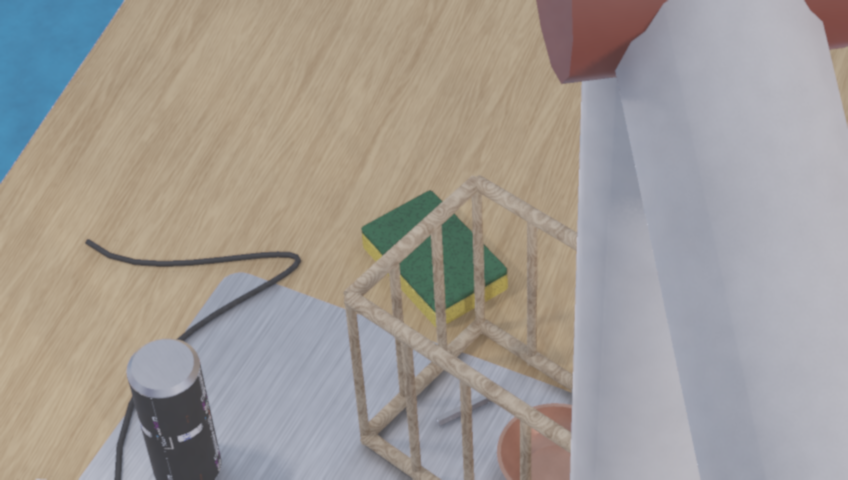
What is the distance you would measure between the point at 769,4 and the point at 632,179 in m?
0.120

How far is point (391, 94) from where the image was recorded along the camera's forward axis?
1694 mm

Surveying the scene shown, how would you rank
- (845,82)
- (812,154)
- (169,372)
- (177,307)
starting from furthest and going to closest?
1. (845,82)
2. (177,307)
3. (169,372)
4. (812,154)

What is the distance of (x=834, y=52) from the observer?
170.6 cm

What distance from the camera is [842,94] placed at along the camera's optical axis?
1670mm

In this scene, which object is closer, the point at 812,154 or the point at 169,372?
the point at 812,154

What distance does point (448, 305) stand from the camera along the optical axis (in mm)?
1499

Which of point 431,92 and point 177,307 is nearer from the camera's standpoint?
point 177,307

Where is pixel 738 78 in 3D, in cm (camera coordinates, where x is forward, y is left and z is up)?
(63.7, -10.8, 5.5)

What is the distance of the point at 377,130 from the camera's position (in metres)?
1.665

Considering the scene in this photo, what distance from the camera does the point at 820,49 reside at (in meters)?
0.657

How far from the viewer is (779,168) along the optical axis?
630 mm

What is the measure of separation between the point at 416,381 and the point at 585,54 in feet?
2.700

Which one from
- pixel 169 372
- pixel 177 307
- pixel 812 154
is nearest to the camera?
pixel 812 154

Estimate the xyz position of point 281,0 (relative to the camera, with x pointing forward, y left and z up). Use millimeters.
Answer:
(1783, 137, 230)

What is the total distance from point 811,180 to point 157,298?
0.985 m

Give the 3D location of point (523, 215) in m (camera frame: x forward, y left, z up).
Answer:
(1.351, -0.072, 0.018)

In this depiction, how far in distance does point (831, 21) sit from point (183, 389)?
75.2 cm

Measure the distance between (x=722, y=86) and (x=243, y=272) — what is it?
0.963m

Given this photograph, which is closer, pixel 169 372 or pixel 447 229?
pixel 169 372

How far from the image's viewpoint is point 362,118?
5.496ft

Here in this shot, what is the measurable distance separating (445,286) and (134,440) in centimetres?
27.7

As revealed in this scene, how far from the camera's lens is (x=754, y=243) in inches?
24.61
